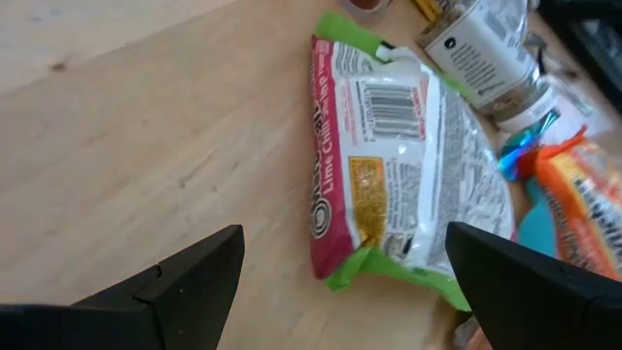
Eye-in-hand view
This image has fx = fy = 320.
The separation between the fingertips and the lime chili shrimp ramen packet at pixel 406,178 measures 38mm.
